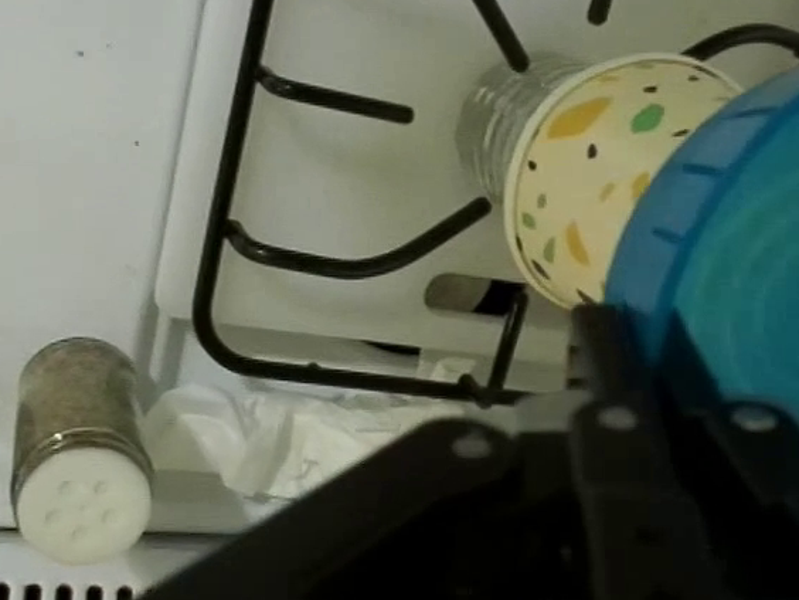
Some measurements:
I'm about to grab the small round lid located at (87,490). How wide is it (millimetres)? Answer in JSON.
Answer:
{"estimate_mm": 39}
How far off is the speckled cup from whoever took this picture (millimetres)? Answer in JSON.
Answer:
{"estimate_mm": 283}
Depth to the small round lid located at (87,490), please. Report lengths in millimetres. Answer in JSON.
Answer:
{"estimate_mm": 314}
